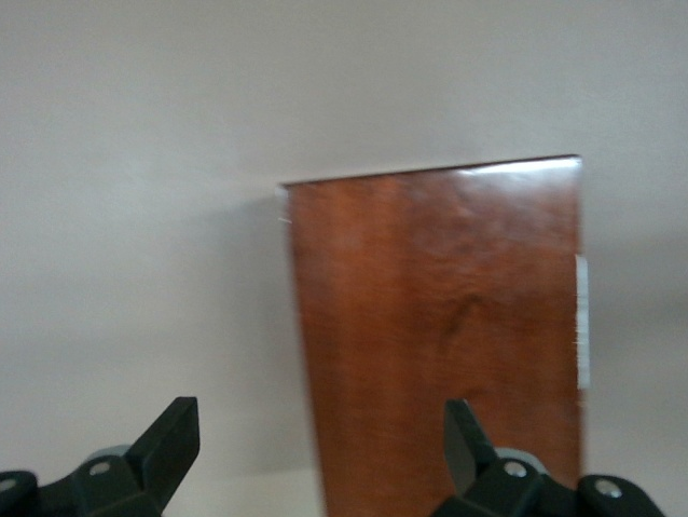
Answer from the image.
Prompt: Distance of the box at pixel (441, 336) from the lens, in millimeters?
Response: 374 millimeters

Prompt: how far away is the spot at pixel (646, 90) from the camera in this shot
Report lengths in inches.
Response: 22.0 inches

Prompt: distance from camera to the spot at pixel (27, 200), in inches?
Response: 21.7 inches

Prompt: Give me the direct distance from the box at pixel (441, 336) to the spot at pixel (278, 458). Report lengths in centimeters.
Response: 37.8 centimeters

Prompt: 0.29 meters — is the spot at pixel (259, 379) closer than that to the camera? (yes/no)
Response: no

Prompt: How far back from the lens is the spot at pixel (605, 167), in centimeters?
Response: 57.2 centimeters

